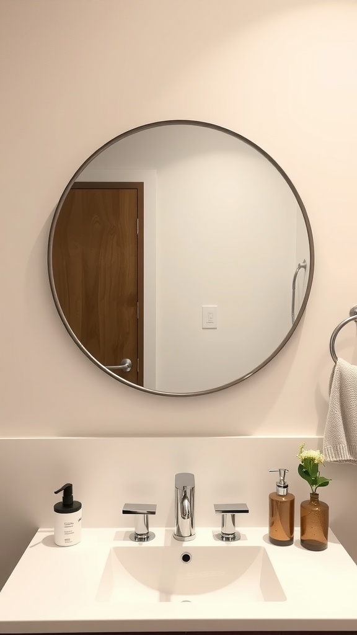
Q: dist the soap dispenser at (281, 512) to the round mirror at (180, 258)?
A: 0.62 m
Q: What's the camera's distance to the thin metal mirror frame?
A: 1.84 m
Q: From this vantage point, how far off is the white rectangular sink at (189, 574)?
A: 1.76 m
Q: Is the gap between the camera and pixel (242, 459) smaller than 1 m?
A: no
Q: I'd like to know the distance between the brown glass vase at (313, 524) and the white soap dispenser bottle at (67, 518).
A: 0.54 m
